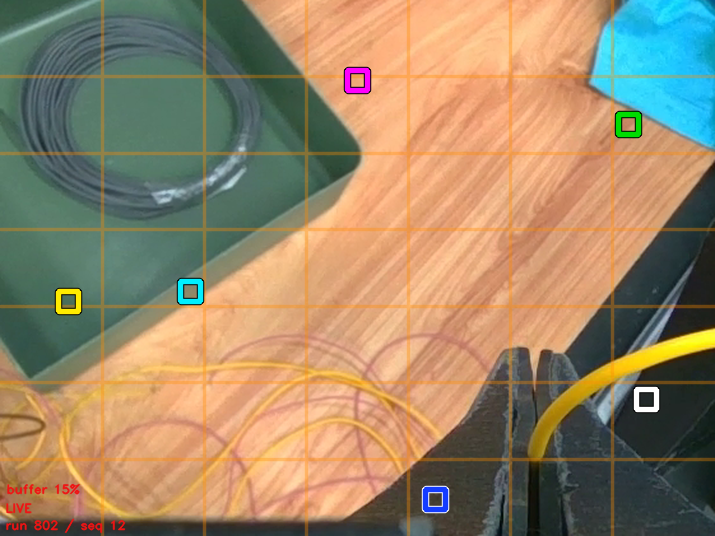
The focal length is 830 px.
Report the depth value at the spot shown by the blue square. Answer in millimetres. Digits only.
81

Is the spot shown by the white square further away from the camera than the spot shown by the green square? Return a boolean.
False

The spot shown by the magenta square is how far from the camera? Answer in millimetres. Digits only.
542

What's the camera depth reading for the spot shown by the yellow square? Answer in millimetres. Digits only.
467

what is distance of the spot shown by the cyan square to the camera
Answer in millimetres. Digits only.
453

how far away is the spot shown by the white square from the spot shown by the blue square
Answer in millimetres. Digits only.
99

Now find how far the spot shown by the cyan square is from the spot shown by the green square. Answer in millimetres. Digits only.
327

